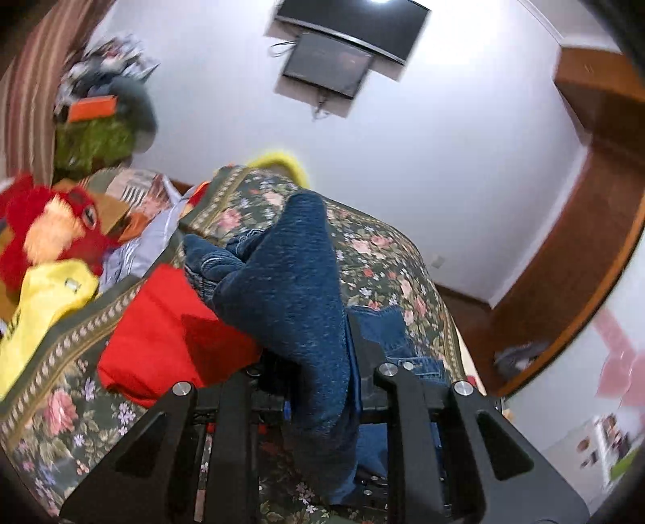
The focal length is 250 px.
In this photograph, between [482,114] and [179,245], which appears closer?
[179,245]

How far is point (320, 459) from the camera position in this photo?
0.269 feet

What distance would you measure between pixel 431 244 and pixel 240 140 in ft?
4.462

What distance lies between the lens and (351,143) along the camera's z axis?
120.3 cm

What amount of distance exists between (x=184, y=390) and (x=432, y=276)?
1.887 meters

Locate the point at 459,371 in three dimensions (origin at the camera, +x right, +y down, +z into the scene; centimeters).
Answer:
(31.0, 25.3, 45.7)

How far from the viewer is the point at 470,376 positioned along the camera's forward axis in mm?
481

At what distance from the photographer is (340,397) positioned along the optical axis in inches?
2.81

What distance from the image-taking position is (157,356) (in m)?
0.212

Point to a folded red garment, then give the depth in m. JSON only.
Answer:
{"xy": [169, 334], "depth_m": 0.248}

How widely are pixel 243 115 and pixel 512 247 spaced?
2136mm

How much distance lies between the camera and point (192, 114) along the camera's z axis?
3.451 ft

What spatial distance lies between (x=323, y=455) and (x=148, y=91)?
1.699m

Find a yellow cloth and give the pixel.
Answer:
[44,298]

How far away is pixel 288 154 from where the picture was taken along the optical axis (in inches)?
48.35

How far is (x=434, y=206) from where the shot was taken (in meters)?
1.411

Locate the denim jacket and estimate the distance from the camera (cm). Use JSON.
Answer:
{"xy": [294, 290], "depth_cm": 6.6}

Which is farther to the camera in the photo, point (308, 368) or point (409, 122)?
point (409, 122)

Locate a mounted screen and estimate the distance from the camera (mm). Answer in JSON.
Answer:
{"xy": [327, 65], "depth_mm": 897}

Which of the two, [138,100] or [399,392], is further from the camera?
[138,100]

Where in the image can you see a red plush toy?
(52, 229)

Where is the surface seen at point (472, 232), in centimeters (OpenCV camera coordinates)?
(105.9, -19.4, 151.6)
